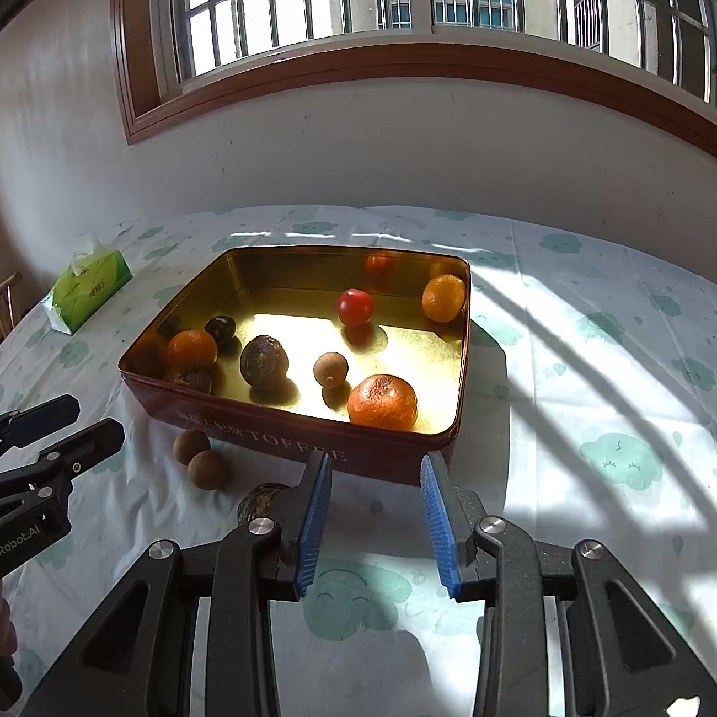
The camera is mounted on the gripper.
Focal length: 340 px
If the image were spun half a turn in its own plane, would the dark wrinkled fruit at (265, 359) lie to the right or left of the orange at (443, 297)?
right

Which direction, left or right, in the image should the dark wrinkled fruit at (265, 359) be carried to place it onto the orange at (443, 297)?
right

